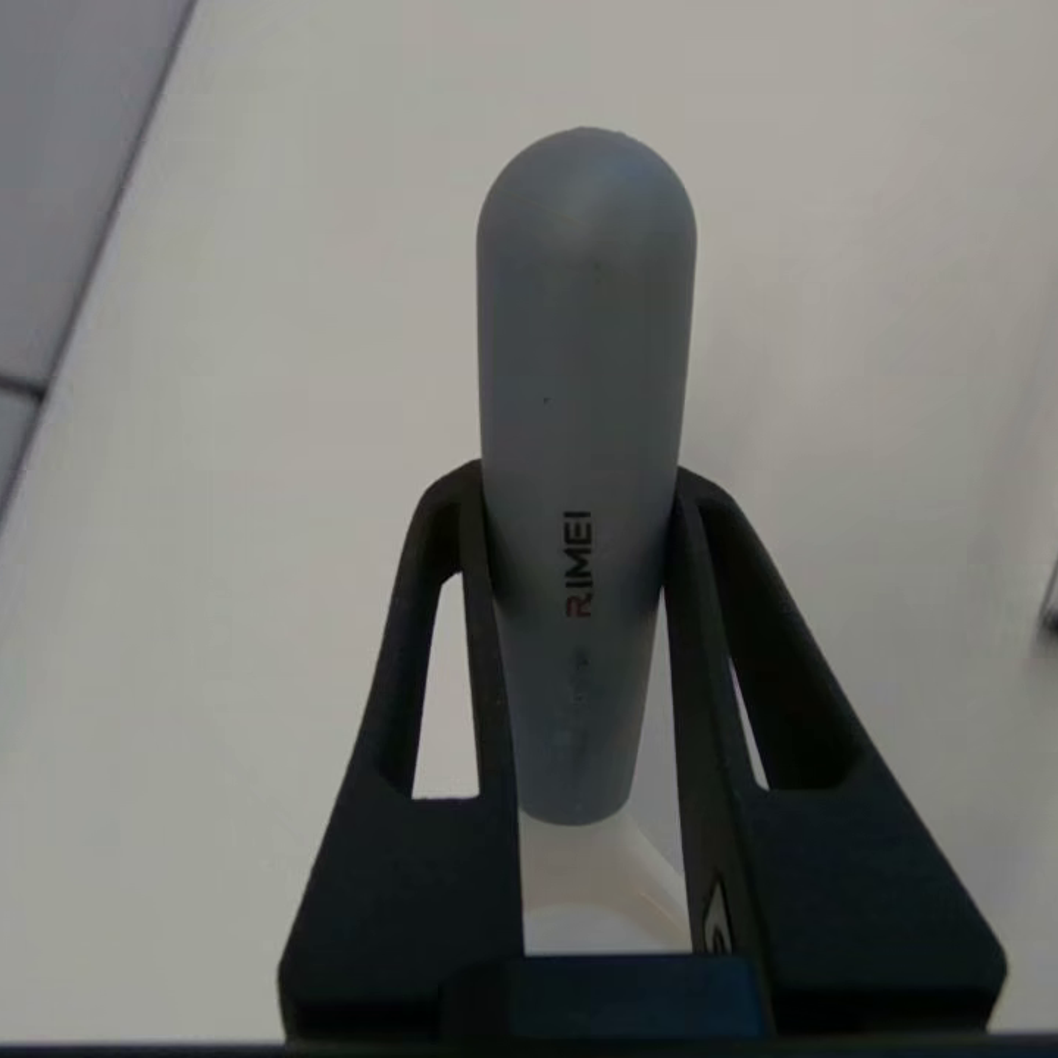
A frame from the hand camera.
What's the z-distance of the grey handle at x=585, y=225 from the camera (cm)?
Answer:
9.0 centimeters
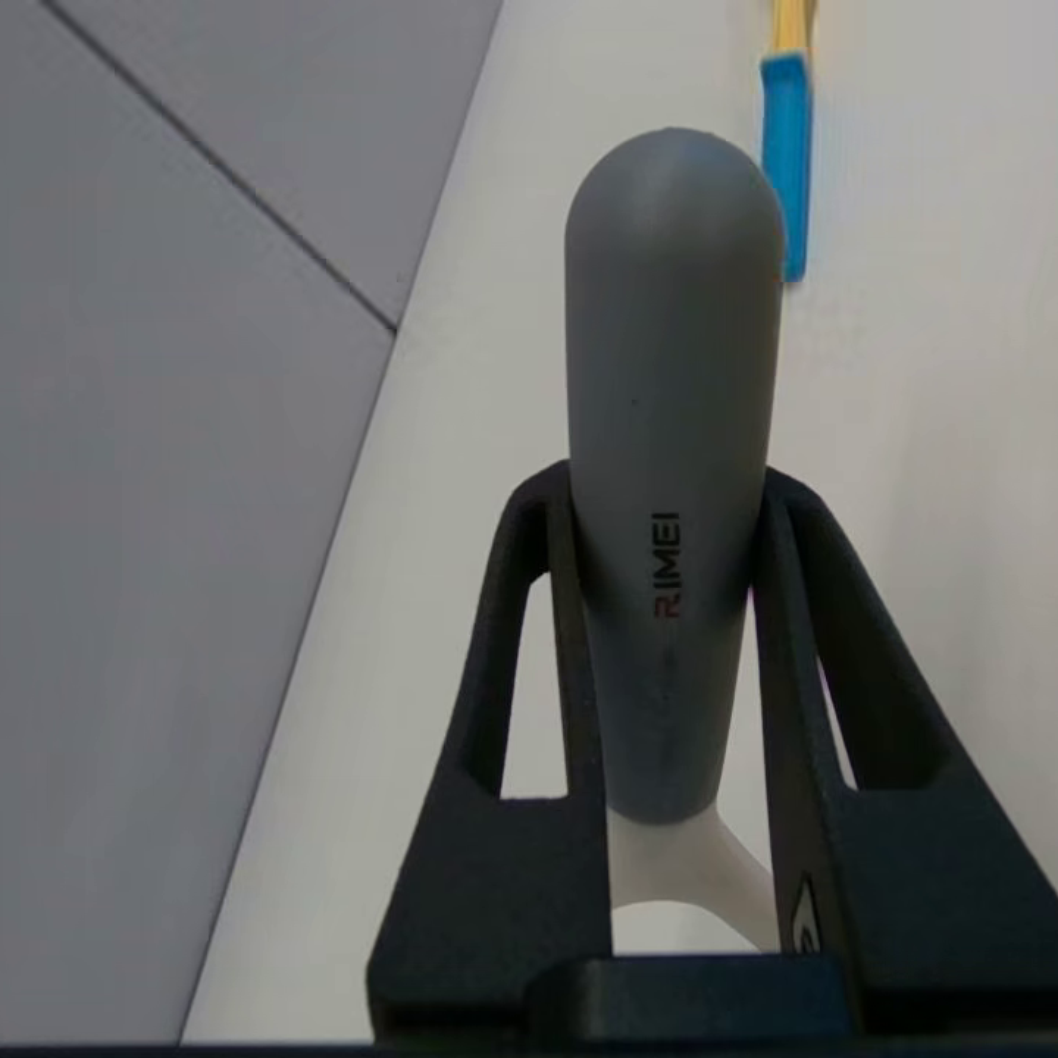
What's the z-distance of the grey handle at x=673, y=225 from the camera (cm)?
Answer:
9.0 centimeters
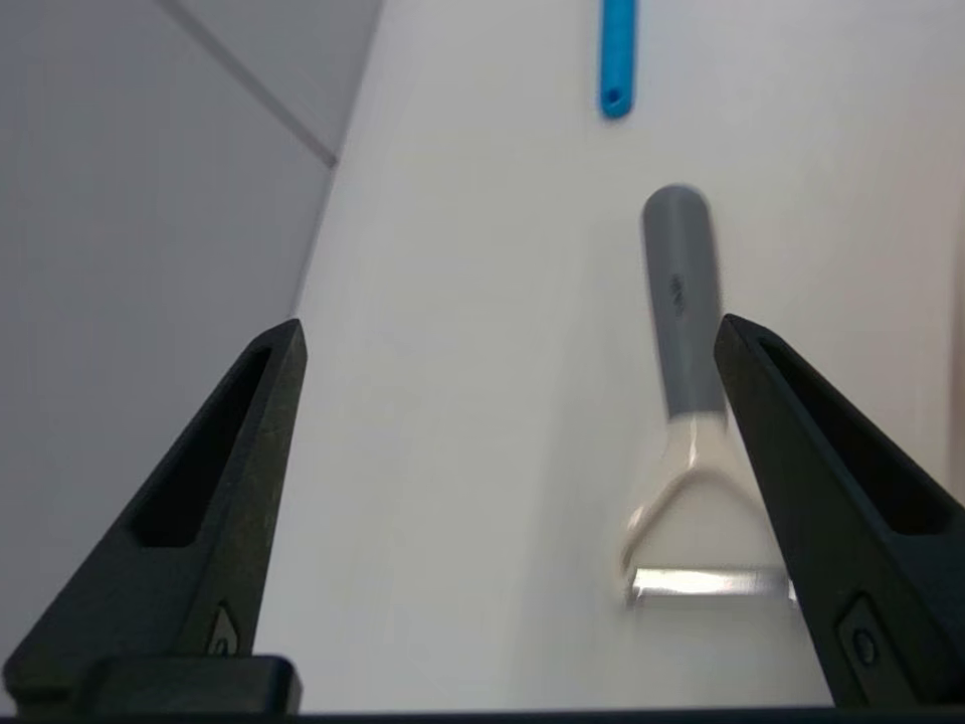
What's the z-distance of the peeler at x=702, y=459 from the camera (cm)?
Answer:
22.1 centimeters
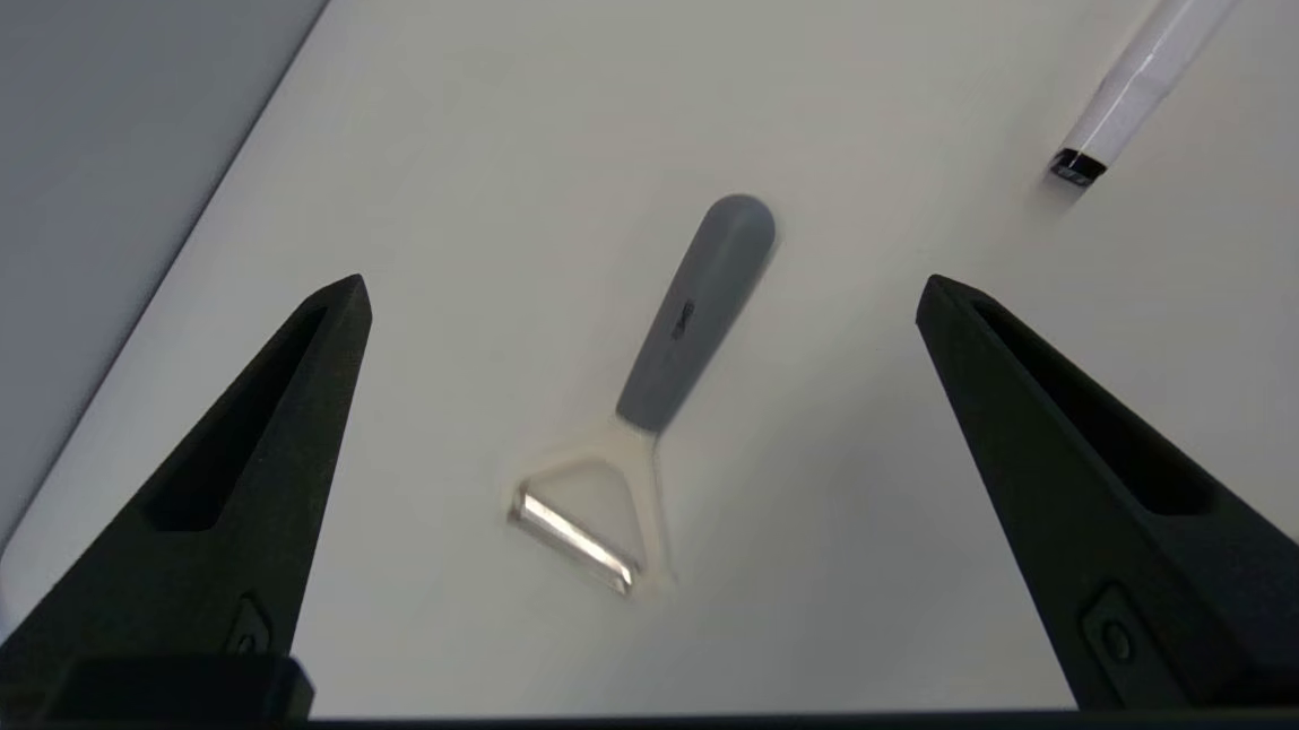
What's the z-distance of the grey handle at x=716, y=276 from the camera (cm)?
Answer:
23.4 centimeters
